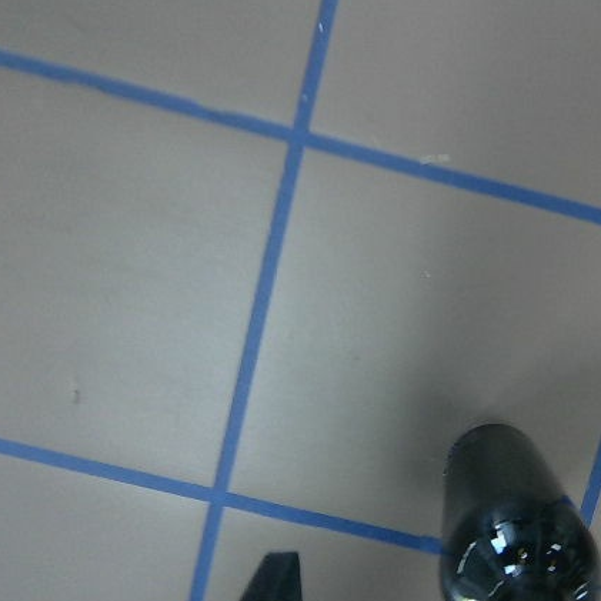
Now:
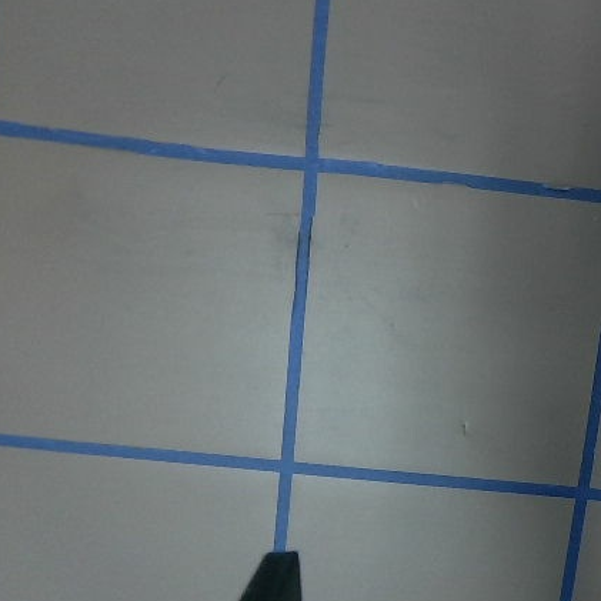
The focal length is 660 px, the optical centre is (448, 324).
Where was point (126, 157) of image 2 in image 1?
out of view
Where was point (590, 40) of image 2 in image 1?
out of view
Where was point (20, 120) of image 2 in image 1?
out of view
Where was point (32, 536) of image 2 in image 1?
out of view
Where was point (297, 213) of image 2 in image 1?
out of view
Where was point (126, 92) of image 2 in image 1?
out of view
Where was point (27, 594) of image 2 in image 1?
out of view
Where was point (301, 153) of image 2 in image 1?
out of view
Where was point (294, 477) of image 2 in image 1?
out of view
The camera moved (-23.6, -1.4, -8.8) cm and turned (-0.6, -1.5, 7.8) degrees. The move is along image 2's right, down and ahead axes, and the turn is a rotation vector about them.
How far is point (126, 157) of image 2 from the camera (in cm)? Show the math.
Same point in image 1: out of view, so can't triangulate
Depth ≈ 48.7 cm
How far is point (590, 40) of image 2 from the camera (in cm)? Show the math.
Same point in image 1: out of view, so can't triangulate
Depth ≈ 48.9 cm
